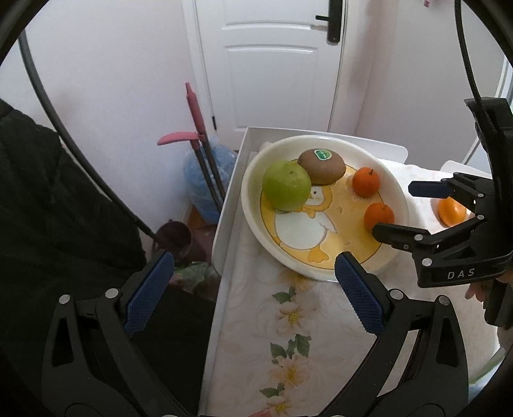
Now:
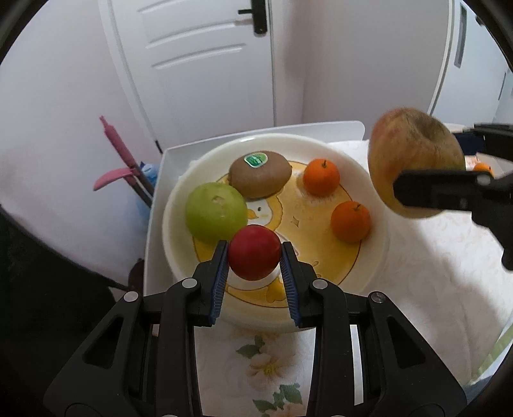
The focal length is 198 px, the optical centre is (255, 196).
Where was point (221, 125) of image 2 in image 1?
[278, 119]
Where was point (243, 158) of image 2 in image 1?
[313, 150]
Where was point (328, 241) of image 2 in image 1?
[360, 230]
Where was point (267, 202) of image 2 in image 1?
[322, 189]
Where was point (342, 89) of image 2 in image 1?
[397, 115]
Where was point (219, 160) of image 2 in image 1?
[293, 147]
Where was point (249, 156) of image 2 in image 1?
[318, 150]
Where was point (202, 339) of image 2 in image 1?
[249, 277]
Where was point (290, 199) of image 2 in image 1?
[339, 192]
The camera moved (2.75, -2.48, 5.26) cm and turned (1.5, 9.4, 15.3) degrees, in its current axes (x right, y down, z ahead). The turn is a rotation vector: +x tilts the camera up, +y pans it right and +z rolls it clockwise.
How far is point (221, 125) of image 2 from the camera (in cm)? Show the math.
Match in image 1: (278, 119)
Lens distortion: too large to triangulate
Depth ~ 112.6 cm
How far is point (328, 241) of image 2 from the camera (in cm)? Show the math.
Match in image 1: (360, 230)
Lens distortion: too large to triangulate
Depth ~ 16.6 cm
